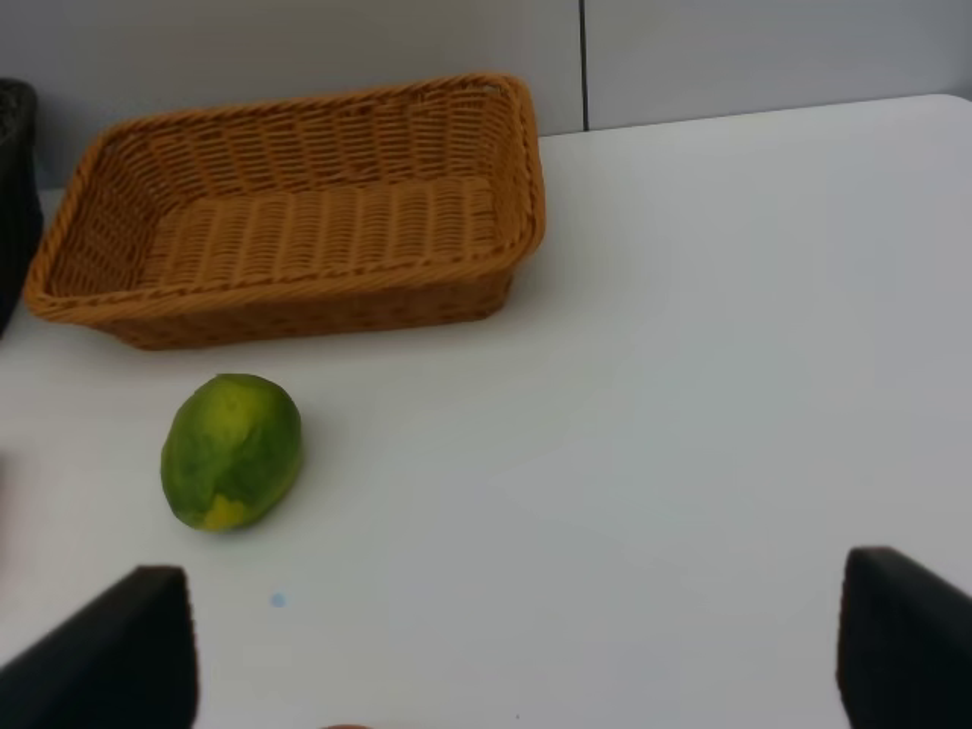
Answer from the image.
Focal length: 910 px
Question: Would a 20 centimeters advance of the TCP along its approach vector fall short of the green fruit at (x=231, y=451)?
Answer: Yes.

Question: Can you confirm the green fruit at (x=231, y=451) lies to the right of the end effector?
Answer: No.

